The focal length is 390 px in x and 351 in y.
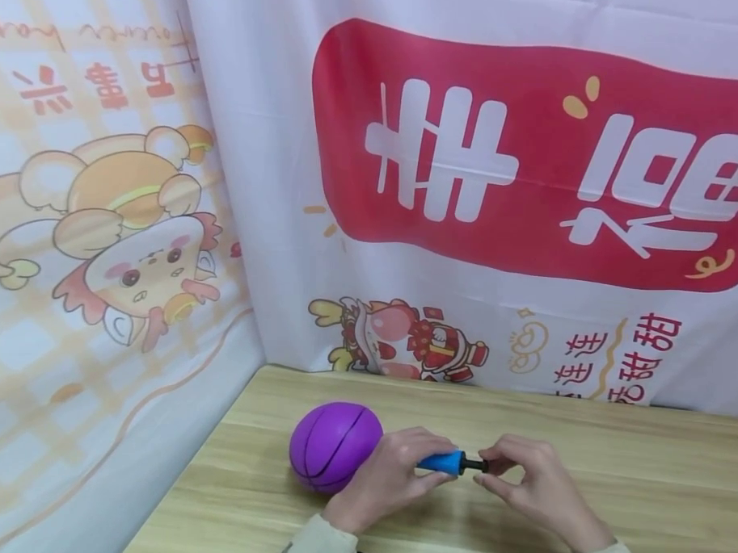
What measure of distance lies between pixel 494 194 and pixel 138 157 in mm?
550

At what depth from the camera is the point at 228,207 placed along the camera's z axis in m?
0.637

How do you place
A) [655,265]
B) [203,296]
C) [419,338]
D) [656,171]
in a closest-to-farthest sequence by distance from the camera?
[656,171]
[655,265]
[203,296]
[419,338]

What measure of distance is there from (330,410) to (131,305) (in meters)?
0.300

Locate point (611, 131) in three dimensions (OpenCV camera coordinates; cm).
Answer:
(29.3, -19.6, 43.3)

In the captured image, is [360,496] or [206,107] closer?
[360,496]

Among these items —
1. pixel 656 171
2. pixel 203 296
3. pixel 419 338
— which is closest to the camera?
pixel 656 171

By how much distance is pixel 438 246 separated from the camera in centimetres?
58.1

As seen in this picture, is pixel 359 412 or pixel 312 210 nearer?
pixel 359 412

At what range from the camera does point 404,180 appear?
54.4 centimetres

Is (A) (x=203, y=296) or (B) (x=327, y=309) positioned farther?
(B) (x=327, y=309)

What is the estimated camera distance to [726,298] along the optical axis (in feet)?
1.649

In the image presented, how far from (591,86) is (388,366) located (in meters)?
0.605

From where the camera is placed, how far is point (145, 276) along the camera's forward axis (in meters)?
0.563

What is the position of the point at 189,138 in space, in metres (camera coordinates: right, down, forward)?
(-0.234, -0.204, 0.556)

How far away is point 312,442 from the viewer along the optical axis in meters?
0.527

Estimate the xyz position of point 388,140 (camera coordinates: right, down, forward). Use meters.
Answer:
(0.027, -0.205, 0.528)

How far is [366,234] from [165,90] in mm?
316

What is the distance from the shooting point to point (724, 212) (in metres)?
0.445

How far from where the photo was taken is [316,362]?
31.40 inches

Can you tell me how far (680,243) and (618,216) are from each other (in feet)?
0.344

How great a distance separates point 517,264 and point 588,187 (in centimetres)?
15.5

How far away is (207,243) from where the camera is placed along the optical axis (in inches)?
25.54
